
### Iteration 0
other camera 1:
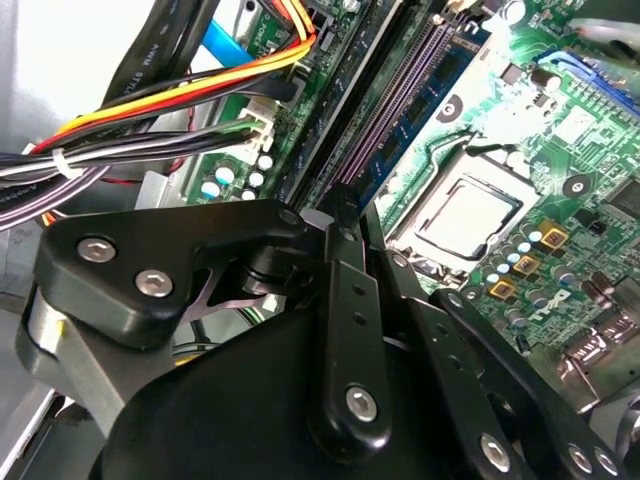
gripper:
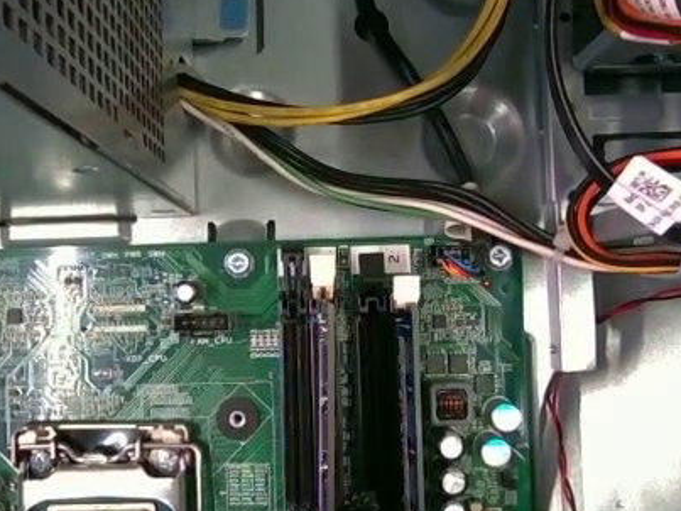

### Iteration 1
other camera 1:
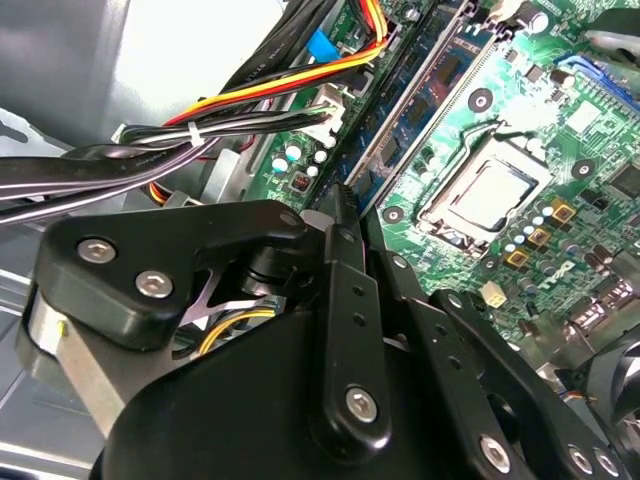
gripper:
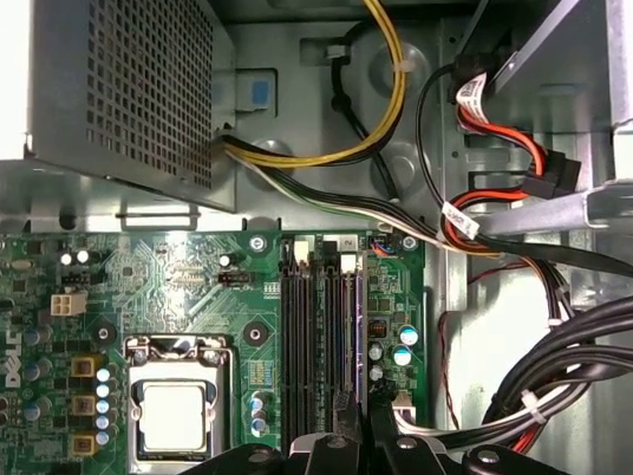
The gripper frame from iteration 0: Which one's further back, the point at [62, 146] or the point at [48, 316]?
the point at [48, 316]
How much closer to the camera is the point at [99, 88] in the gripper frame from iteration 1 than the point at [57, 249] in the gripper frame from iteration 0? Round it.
7 cm
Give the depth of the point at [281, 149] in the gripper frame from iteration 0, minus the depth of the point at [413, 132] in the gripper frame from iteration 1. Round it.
-5 cm
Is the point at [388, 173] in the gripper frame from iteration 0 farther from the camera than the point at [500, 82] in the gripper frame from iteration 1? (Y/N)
Y
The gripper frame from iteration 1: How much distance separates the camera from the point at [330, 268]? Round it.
~22 cm
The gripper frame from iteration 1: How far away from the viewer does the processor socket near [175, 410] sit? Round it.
~22 cm
